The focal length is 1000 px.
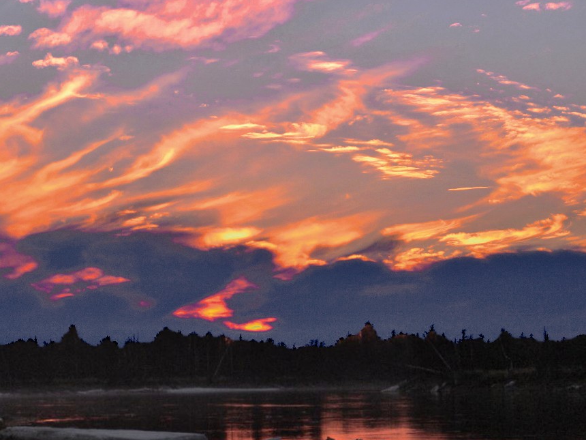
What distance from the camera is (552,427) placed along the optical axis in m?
62.5

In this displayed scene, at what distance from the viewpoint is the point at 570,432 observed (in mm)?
56969

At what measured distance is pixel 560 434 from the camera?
56.1 m

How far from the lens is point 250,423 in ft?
251

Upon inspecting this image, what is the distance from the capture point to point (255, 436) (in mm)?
60598

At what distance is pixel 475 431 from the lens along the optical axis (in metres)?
61.0

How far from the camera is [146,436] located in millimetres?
50433
